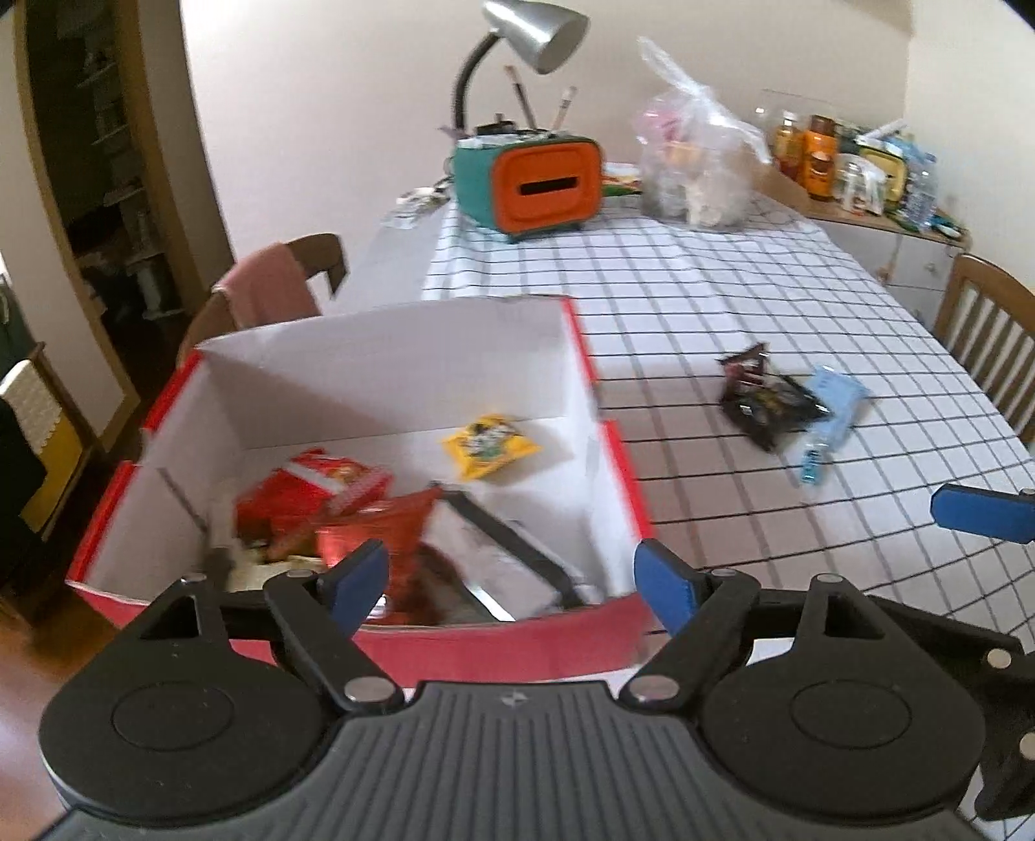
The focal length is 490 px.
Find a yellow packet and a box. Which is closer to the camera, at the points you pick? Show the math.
Yellow packet: pixel (489, 446), depth ≈ 33.3 cm
Box: pixel (601, 636), depth ≈ 18.6 cm
Compare the depths: 18.6 < 33.3
Closer: box
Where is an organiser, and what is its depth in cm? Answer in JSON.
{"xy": [528, 181], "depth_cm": 59.8}
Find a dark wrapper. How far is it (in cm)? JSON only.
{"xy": [764, 404], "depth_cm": 34.2}
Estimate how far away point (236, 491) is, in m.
0.339
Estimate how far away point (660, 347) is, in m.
0.453
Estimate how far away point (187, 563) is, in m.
0.264
